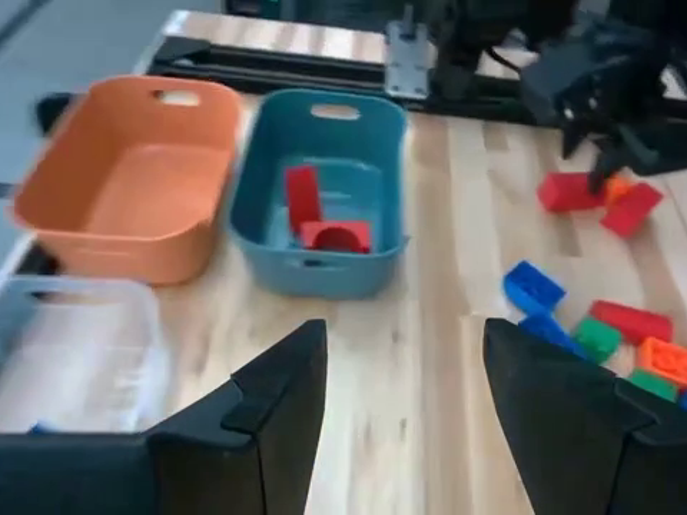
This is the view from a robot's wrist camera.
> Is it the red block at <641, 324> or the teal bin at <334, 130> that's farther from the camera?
The teal bin
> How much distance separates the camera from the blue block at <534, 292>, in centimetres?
Approximately 40.9 cm
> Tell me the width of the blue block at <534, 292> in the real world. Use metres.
Approximately 0.048 m
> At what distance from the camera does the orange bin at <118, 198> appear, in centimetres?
Approximately 45.5 cm
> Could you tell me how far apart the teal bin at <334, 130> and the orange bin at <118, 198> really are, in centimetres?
Approximately 22.7 cm
